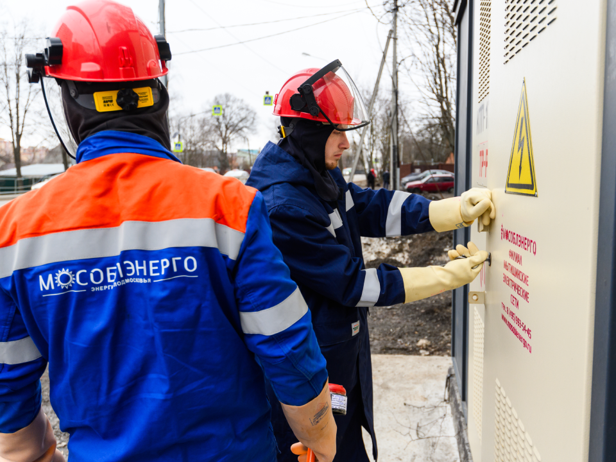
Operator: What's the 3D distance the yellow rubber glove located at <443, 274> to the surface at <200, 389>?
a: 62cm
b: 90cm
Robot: b
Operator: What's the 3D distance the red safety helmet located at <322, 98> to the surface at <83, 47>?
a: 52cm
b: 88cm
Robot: b
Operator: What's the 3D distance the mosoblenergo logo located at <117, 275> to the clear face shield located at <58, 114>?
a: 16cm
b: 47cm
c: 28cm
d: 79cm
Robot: b
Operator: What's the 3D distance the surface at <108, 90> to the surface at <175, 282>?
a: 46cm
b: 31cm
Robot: a
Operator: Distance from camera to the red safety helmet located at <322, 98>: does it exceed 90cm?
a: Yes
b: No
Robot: a
